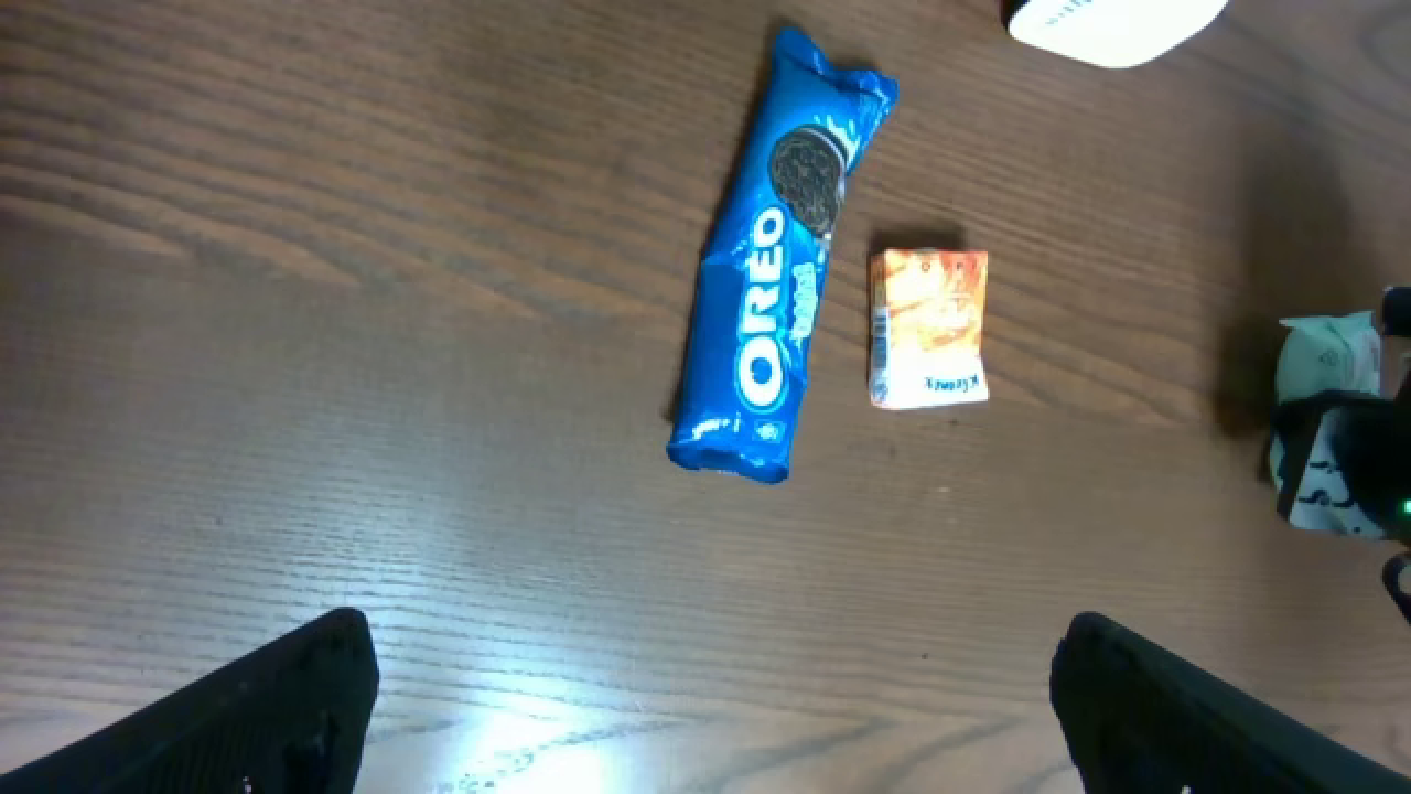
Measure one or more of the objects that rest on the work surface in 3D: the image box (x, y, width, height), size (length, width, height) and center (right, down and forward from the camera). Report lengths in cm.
blue Oreo cookie pack: [668, 29, 229, 454], [19.3, 5.8, 3.4], [3.1, -6.1, 32.1] cm
small orange white packet: [869, 249, 121, 161], [7.2, 5.4, 3.2], [10.2, -3.3, 34.5] cm

